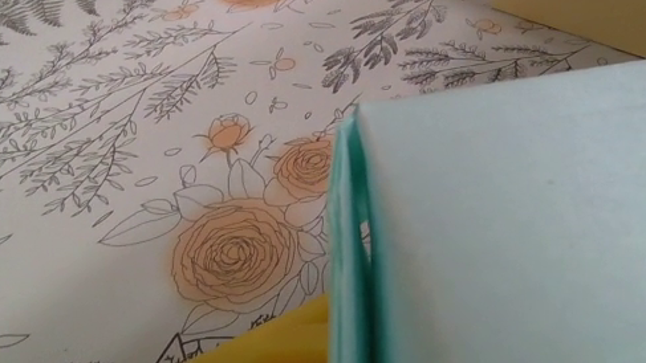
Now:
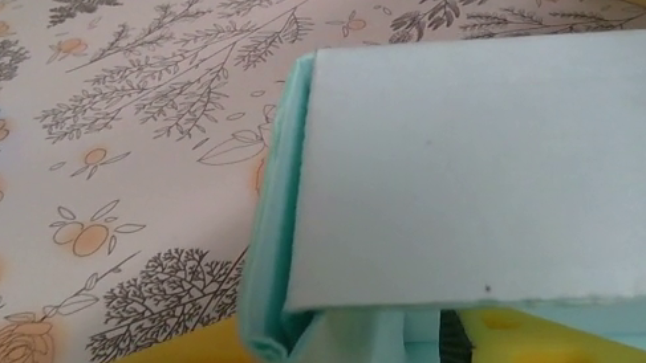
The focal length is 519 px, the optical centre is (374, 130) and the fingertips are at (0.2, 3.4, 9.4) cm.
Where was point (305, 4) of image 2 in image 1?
[226, 41]
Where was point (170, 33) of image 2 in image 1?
[66, 79]
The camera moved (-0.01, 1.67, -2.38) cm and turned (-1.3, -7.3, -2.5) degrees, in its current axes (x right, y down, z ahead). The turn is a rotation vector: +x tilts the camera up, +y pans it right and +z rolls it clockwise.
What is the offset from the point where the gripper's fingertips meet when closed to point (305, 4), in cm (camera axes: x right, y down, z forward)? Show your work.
In image 1: (226, 41)
Lens distortion: small
Corrected for the turn = (226, 41) rotated by (1.3, 7.3, 2.5) degrees = (299, 27)
Shift in y = 27 - 4 = 23 px
Pixels from centre = 27 - 130 = -103 px
Depth = (focal length * move down - pixels from centre * move ahead) / shift = (519 * 1.67 - (-103) * (-2.38)) / 23 = (866.73 - 245.14) / 23 = 621.59 / 23 = 27.0 cm
Right of the camera = (x - centre x) * depth / focal length = (305 - 374) * 27.0 / 519 = -3.6 cm
Down from the camera = (y - centre y) * depth / focal length = (4 - 130) * 27.0 / 519 = -6.6 cm
Offset = (right, down, depth) - fingertips = (-3.6, -6.6, 27.0) - (0.2, 3.4, 9.4) = (-3.8, -10.0, 17.6) cm
If I closed now, would that point be between the fingertips? no
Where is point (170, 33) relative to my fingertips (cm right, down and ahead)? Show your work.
In image 1: (66, 79)
Lens distortion: small
Corrected for the turn = (66, 79) rotated by (1.3, 7.3, 2.5) degrees = (151, 59)
Shift in y = 59 - 33 = 26 px
Pixels from centre = 59 - 130 = -71 px
Depth = (focal length * move down - pixels from centre * move ahead) / shift = (519 * 1.67 - (-71) * (-2.38)) / 26 = (866.73 - 168.98) / 26 = 697.75 / 26 = 26.8 cm
Right of the camera = (x - centre x) * depth / focal length = (170 - 374) * 26.8 / 519 = -10.5 cm
Down from the camera = (y - centre y) * depth / focal length = (33 - 130) * 26.8 / 519 = -5.0 cm
Offset = (right, down, depth) - fingertips = (-10.5, -5.0, 26.8) - (0.2, 3.4, 9.4) = (-10.7, -8.4, 17.4) cm
If I closed now, would that point be between the fingertips? no
